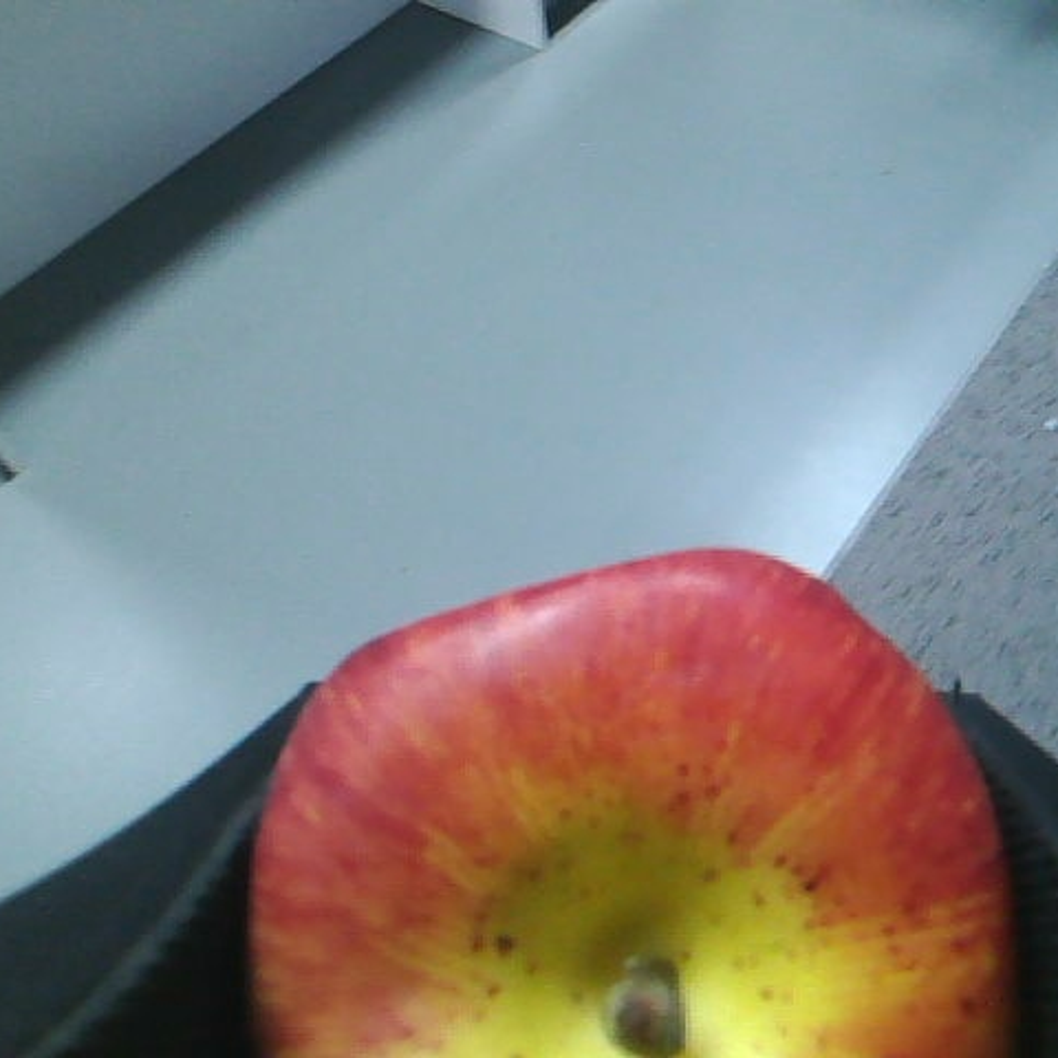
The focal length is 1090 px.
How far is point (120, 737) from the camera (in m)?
1.25
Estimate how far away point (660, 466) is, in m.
1.43
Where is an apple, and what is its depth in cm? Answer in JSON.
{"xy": [646, 805], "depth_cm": 8.4}
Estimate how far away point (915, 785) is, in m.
0.09
